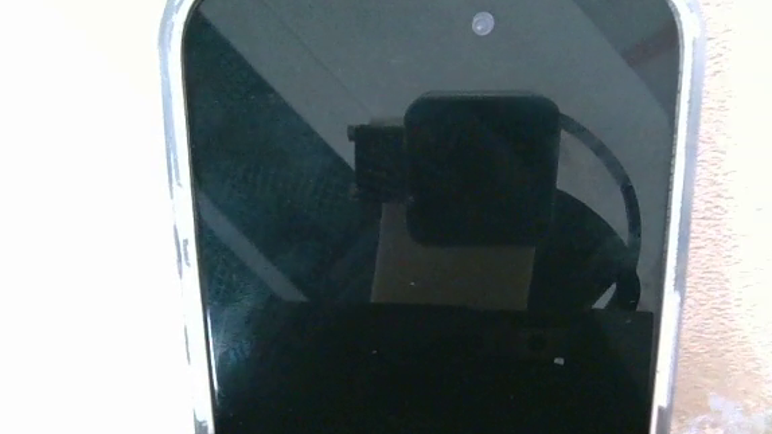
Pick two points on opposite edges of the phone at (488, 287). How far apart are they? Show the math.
Physical size ≈ 7.3 cm
Endpoints: (184, 287), (683, 288)
Apparent size = √((683 − 184)² + (288 − 287)²) = 499 px
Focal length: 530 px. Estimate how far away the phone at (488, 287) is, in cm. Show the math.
Depth = focal length × physical size / apparent size = 530 × 7.3 / 499 = 7.8 cm
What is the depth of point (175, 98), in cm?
7.3
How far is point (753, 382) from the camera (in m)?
0.09
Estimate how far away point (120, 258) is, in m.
0.09
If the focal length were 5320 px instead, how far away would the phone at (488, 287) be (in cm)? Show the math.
Depth = focal length × physical size / apparent size = 5320 × 7.3 / 499 = 77.8 cm
